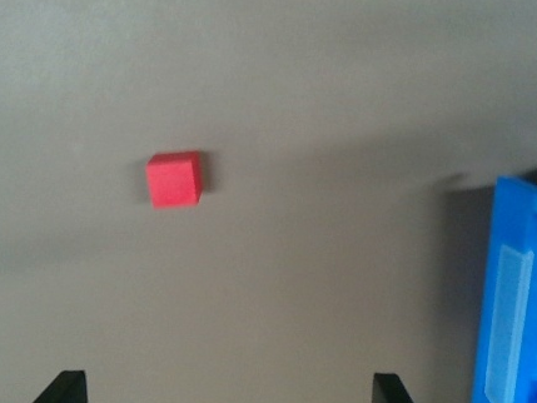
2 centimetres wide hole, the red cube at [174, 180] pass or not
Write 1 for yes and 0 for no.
0
